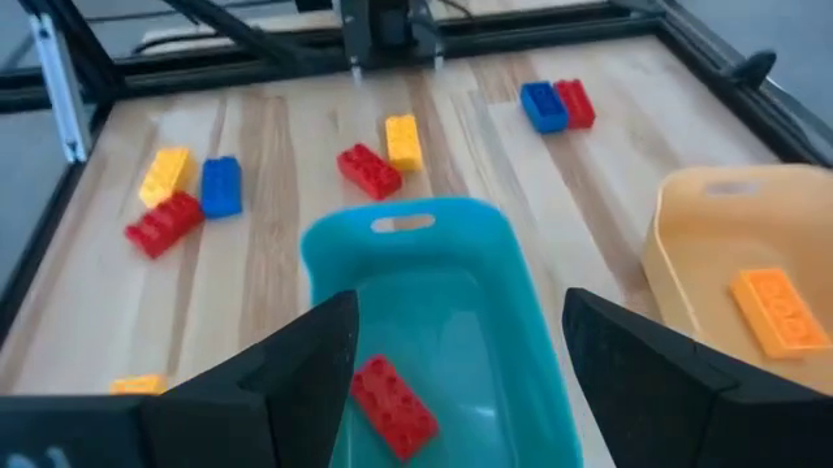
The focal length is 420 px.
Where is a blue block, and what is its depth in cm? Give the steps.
Location: (542, 103)
Edges: (527, 115), (559, 99)
Apparent size = √((559 - 527)² + (115 - 99)²) = 36 px
Actual size ≈ 3.8 cm
Depth = focal length × actual size / apparent size = 420 × 3.8 / 36 = 44.3 cm
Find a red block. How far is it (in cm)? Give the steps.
Location: (404, 421)
Edges: (371, 423), (411, 391)
Apparent size = √((411 - 371)² + (423 - 391)²) = 51 px
Actual size ≈ 3.2 cm
Depth = focal length × actual size / apparent size = 420 × 3.2 / 51 = 26.4 cm
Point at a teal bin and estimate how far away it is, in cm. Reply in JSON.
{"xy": [437, 274], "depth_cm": 34.7}
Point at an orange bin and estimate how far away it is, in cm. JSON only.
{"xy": [742, 216], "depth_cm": 34.2}
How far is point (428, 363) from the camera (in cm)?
30.9
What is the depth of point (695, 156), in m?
0.435
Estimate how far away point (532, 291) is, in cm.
25.2
